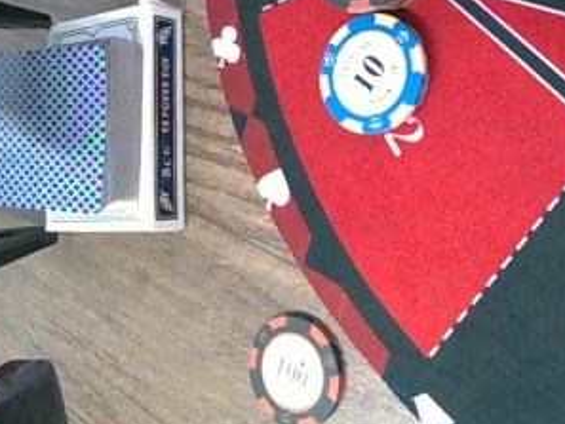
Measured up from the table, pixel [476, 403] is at 0 millimeters.
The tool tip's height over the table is 134 millimeters.
